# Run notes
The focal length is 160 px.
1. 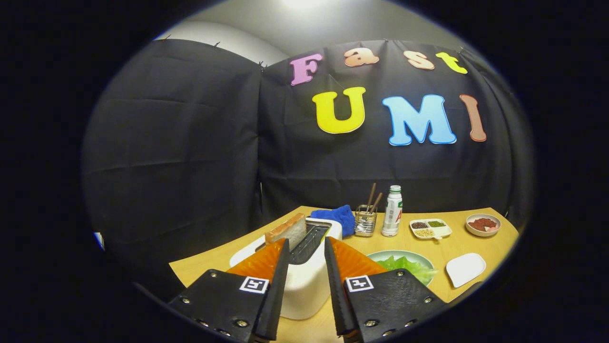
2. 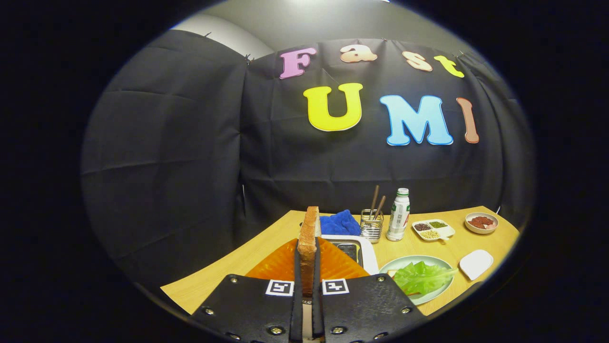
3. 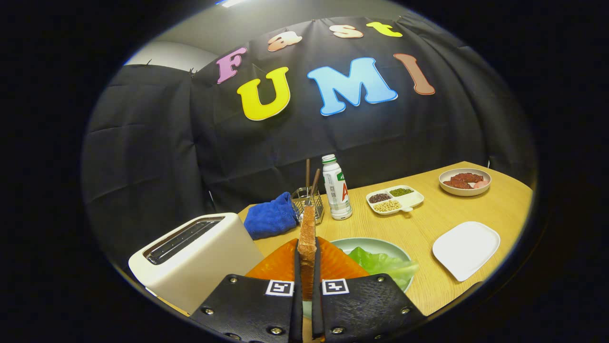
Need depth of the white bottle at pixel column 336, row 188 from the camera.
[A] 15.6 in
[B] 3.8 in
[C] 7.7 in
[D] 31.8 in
[A]

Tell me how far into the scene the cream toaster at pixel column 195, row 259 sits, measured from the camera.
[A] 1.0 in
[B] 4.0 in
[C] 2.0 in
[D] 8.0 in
[B]

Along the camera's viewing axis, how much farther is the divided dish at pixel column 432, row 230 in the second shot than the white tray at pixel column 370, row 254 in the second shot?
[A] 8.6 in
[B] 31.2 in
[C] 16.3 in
[A]

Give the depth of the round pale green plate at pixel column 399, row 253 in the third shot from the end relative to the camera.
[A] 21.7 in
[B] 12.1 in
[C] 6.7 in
[B]

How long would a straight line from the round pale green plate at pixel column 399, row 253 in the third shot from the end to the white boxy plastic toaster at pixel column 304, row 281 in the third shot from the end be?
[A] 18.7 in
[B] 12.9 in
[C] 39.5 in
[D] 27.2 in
[B]

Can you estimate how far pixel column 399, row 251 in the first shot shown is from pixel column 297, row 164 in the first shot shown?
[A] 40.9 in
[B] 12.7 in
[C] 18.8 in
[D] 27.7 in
[D]

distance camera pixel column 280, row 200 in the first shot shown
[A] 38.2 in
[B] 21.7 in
[A]

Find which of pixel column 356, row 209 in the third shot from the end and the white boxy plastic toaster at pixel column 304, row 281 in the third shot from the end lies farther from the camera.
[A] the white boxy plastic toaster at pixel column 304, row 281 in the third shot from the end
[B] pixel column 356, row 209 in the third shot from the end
[B]

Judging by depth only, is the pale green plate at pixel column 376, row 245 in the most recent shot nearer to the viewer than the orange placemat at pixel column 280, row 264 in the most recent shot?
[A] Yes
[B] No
[B]

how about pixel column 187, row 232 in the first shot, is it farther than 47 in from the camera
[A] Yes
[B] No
[B]

